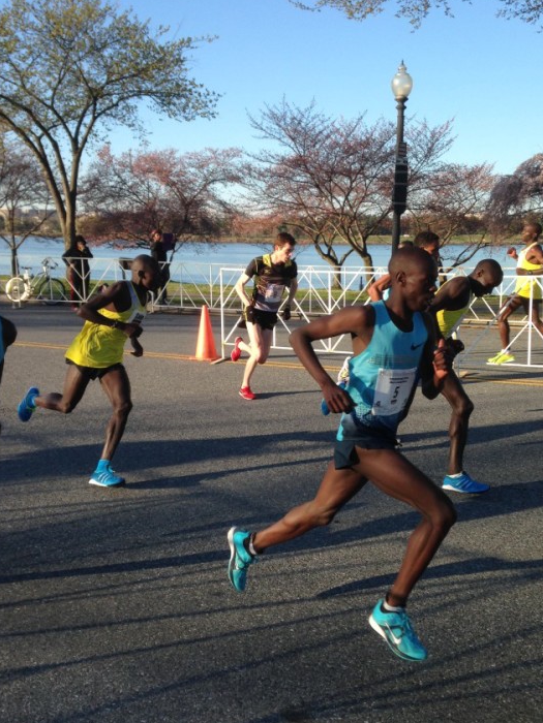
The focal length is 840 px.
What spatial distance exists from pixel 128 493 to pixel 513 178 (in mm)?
20951

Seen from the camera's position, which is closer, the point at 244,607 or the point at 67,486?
the point at 244,607

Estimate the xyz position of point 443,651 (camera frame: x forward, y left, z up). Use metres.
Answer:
(3.74, -0.76, -1.29)

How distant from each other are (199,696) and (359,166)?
24848 mm

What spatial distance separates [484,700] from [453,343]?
10.2 feet

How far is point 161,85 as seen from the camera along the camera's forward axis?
84.8ft

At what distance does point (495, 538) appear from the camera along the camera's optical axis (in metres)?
5.23

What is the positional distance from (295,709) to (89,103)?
24549 mm

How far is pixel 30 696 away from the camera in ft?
10.9

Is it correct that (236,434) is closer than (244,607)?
No

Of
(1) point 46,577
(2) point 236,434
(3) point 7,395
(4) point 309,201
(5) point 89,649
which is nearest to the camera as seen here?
(5) point 89,649

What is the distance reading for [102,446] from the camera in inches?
303

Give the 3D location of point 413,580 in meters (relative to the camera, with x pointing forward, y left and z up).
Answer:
(3.78, -0.64, -0.99)

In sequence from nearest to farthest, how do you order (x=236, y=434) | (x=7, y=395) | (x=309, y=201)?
(x=236, y=434)
(x=7, y=395)
(x=309, y=201)

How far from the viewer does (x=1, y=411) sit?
364 inches

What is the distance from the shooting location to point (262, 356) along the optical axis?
10.5 m

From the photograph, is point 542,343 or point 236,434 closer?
point 236,434

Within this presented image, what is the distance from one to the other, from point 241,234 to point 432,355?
91.3 ft

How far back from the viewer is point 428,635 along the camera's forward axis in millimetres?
3895

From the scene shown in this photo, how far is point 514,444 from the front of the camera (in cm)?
782

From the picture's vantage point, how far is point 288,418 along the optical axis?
895 cm

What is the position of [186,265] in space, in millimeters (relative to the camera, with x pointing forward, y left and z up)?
(22921, 2306, 2603)

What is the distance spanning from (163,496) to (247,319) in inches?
181
